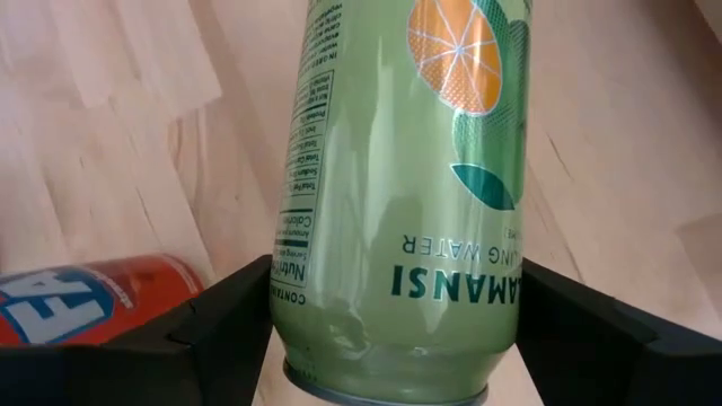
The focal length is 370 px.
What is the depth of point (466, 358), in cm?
7.4
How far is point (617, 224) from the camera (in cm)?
17.3
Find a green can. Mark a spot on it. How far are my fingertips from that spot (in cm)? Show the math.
Where the fingertips would meet: pixel (393, 267), depth ≈ 10.9 cm
Green can: pixel (397, 270), depth ≈ 7.3 cm
Forward = object depth − fingertip depth = 7.3 − 10.9 = -3.6 cm
Right of the fingertips ≈ -0.3 cm
Down from the fingertips ≈ -0.6 cm
Total distance = √(forward² + right² + down²) = √((-3.6)² + (-0.3)² + (-0.6)²) = 3.7 cm
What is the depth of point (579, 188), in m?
0.177
